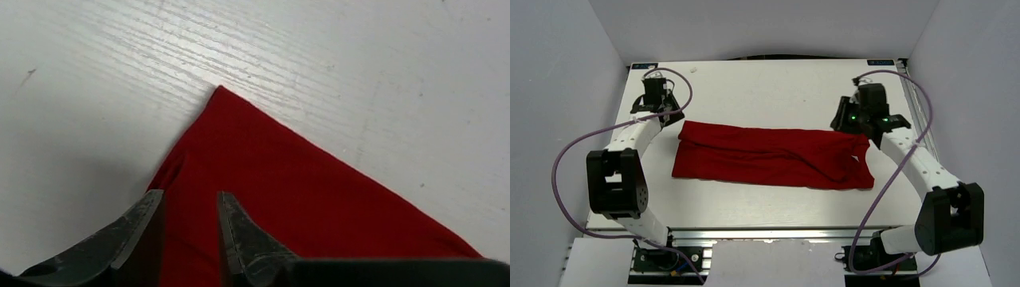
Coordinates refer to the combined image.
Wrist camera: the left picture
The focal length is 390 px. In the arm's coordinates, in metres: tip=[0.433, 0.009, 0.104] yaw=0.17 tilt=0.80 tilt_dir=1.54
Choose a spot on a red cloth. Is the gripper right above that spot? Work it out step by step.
Red cloth: at (291, 203)
Going straight down, the gripper lands at: (166, 170)
Error right in the picture: about 0.078 m
Error up in the picture: about -0.023 m
Picture right, in the arm's axes = (cos(yaw), sin(yaw)) = (cos(0.17), sin(0.17)) = (0.986, 0.169)
Picture up, in the arm's axes = (-sin(yaw), cos(yaw)) = (-0.169, 0.986)
Move = error right * picture right + error up * picture up = 0.078 * (0.986, 0.169) + (-0.023) * (-0.169, 0.986) = (0.081, -0.009) m
Target = tip + move = (0.433, 0.009) + (0.081, -0.009) = (0.514, 0.000) m
Distance to move = sqrt(0.081^2 + (-0.009)^2) = 0.081 m
Lined up (within 0.02 m)? 0.081 >= 0.02, so no
